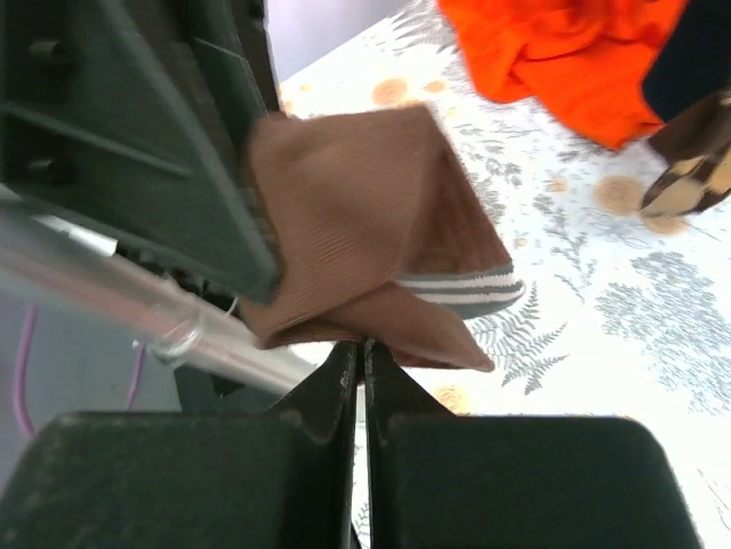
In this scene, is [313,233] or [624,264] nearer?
[313,233]

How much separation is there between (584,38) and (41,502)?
21.79 inches

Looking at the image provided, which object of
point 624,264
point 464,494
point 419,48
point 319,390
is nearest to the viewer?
point 464,494

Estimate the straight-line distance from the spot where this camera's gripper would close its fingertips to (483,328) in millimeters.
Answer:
261

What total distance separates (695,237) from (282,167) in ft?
1.25

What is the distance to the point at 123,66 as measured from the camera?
0.09 metres

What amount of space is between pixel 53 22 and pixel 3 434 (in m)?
0.60

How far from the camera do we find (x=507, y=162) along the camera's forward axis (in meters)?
0.44

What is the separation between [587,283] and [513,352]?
8.6 centimetres

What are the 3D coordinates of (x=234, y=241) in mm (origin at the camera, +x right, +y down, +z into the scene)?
(-29, -8, 100)

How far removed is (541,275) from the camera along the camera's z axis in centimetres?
39.0

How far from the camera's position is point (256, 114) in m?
0.14

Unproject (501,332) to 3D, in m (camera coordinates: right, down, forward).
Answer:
(0.116, 0.045, 0.382)

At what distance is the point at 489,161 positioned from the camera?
450 millimetres

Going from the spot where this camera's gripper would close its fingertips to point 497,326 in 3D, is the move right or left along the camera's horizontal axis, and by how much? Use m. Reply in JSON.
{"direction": "right", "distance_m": 0.114}

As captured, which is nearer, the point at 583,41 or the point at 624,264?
the point at 624,264

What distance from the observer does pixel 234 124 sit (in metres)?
0.14

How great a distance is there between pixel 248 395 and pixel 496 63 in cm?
42.5

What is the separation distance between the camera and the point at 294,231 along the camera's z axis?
0.11m

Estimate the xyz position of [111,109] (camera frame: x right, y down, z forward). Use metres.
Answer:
(-0.055, -0.037, 0.095)

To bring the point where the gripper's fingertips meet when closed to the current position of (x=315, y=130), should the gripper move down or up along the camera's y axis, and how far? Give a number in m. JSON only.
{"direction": "up", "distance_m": 0.057}

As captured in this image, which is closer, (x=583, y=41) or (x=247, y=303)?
(x=247, y=303)

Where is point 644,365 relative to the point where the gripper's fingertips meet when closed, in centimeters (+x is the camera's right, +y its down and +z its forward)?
(21.4, 4.6, 18.9)

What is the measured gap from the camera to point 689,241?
362 mm

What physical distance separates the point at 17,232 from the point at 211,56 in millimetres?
77

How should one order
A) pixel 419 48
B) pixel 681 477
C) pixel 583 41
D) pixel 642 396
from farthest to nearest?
pixel 419 48
pixel 583 41
pixel 642 396
pixel 681 477

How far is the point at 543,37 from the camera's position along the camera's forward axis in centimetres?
47.1
